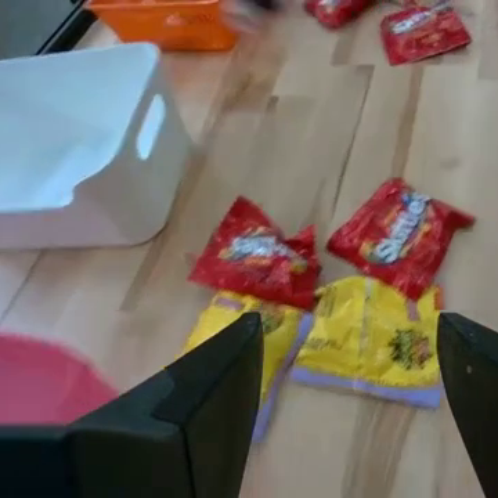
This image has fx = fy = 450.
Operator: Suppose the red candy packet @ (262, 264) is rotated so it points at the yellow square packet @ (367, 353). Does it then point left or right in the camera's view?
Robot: right
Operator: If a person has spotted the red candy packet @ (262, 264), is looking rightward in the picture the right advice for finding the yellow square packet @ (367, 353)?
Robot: yes
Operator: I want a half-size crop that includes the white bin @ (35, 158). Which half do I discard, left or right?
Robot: right
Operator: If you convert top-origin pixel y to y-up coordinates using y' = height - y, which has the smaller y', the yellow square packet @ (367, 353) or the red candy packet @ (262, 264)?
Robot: the yellow square packet
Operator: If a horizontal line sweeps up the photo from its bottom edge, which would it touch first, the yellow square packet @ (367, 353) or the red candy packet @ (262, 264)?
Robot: the yellow square packet
